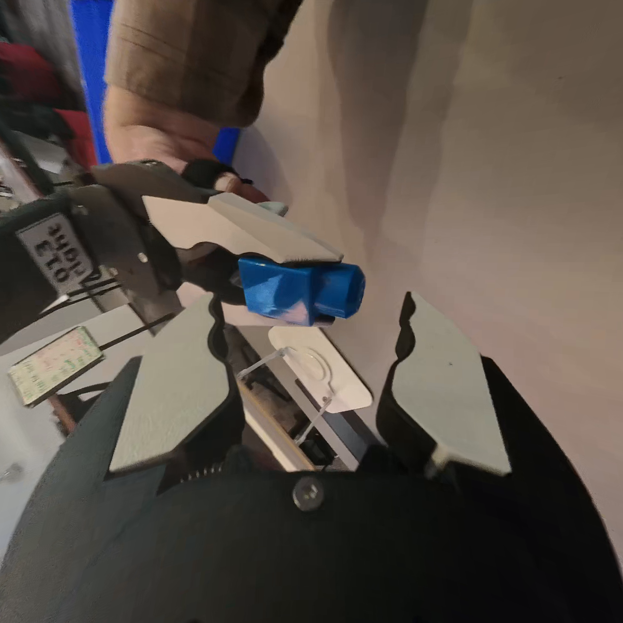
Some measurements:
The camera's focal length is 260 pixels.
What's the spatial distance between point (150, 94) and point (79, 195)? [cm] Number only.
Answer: 8.4
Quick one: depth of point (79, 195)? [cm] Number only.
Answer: 14.3
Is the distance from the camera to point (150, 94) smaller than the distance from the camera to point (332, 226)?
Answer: yes
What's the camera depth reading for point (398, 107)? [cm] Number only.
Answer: 24.3
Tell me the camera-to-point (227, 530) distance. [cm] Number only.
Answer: 4.4
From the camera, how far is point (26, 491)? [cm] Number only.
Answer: 299.9
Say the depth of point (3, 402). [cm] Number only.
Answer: 320.7
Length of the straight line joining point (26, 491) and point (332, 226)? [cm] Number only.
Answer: 475.8
